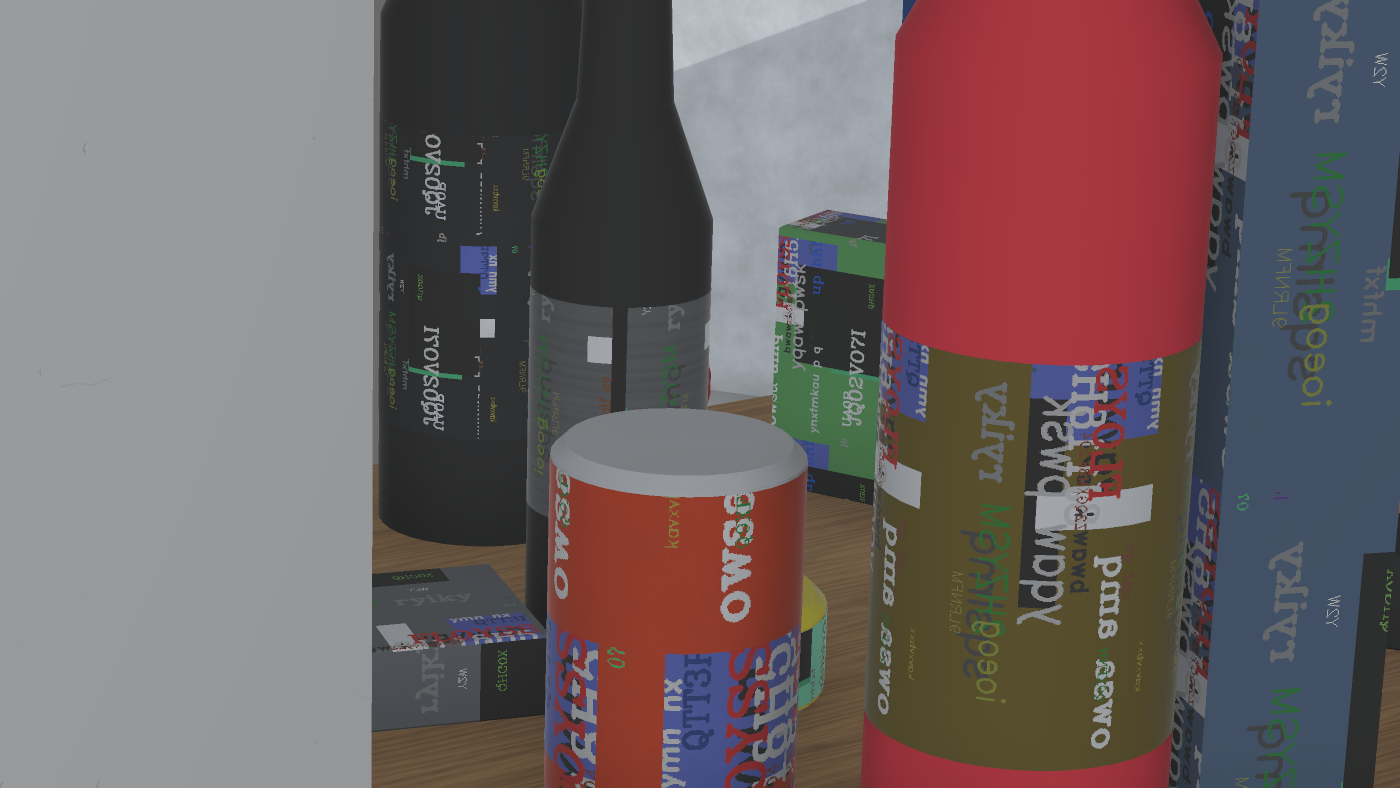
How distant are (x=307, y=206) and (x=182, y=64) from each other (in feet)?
0.15

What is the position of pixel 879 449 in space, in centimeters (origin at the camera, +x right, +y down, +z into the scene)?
(5.0, 1.5, 93.4)

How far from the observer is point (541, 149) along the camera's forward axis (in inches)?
46.38

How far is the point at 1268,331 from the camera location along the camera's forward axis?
36.06 inches

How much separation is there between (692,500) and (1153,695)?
5.44 inches

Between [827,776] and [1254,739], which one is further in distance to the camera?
[827,776]

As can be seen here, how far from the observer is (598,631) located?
95.1 centimetres

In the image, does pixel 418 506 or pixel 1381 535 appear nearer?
pixel 1381 535

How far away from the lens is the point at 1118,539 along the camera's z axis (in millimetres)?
907

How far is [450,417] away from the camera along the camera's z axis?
3.936 feet

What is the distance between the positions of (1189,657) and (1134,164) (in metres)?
0.16

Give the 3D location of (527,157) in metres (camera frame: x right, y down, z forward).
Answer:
(-0.060, -0.082, 1.176)

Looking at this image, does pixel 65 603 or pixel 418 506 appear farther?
pixel 418 506

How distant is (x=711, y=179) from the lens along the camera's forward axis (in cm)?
372.7

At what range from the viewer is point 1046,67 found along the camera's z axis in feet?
2.85

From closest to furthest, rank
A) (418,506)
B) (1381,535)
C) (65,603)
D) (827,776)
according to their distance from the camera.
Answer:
1. (65,603)
2. (1381,535)
3. (827,776)
4. (418,506)

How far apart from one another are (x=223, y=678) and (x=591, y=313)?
0.40m

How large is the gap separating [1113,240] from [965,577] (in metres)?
0.10

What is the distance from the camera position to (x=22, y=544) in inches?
26.05

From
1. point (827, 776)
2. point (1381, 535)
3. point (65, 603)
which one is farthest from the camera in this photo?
point (827, 776)

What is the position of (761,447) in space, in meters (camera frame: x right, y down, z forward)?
(0.018, 0.015, 0.964)

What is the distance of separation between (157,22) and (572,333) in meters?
0.45

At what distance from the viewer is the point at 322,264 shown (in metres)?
0.70
